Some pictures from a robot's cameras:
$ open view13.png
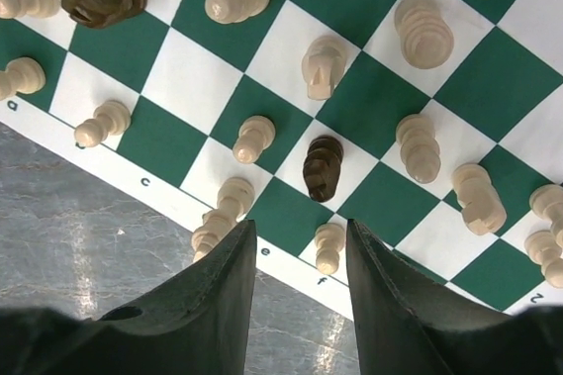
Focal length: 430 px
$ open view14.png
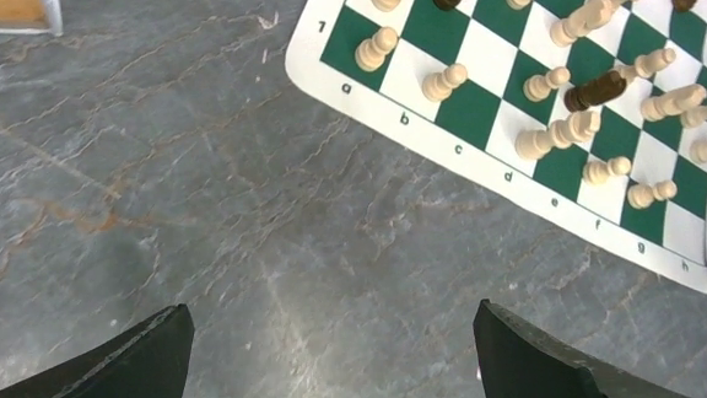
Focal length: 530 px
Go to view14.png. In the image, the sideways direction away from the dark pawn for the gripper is left.
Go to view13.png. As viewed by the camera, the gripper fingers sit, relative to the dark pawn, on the right.
